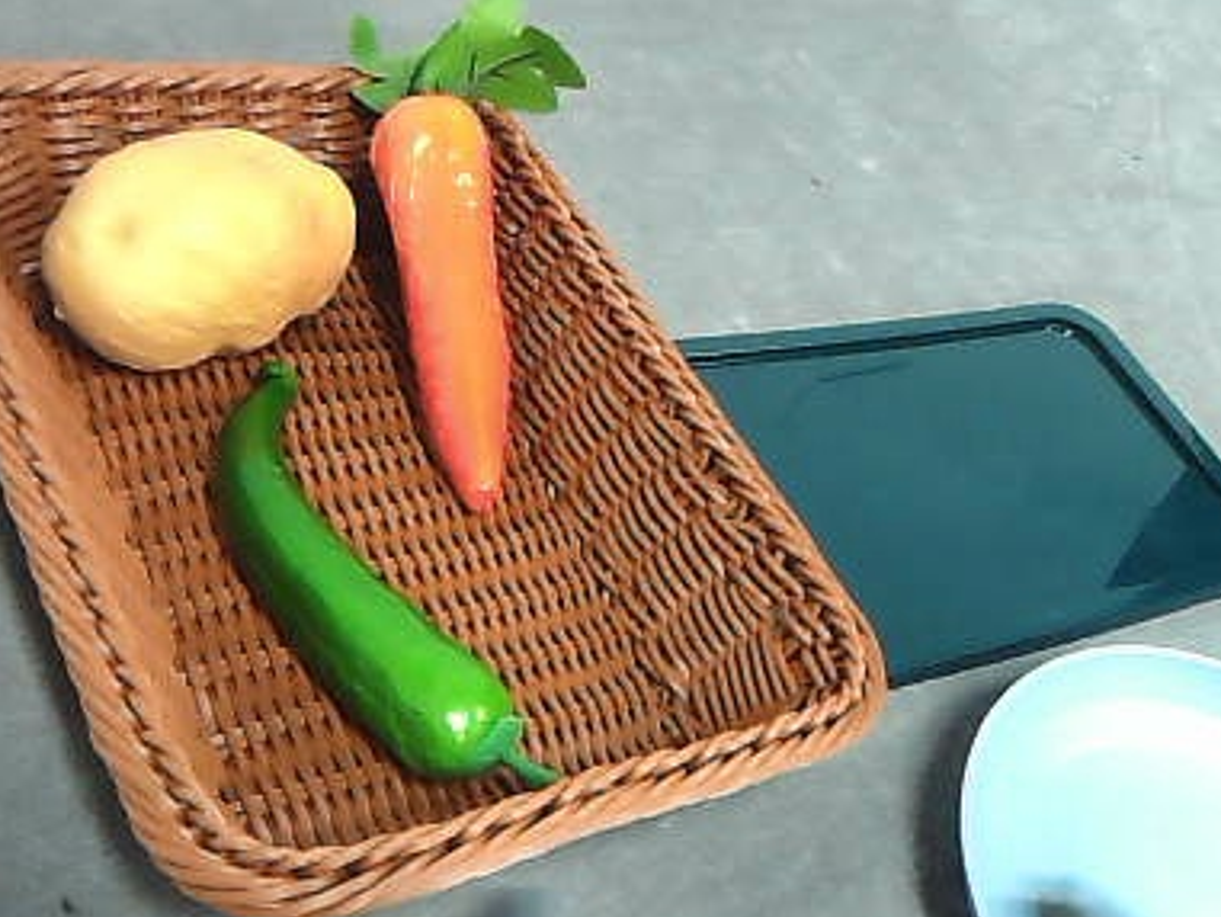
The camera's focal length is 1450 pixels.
> Can you estimate how far the tray at (969,479) is from the brown wicker basket at (767,553)?
169 millimeters.
> What's nearer the camera in this picture, the tray or the potato?
The potato.
> What length does the potato have?
92 millimeters.
> Calculate the distance from the potato at (200,248) to the green pepper at (350,597).
120 millimeters.
> What distance is the orange carrot from the camera at?
466 millimeters.
> Set the gripper width for the potato: how wide is it?
65 millimeters.
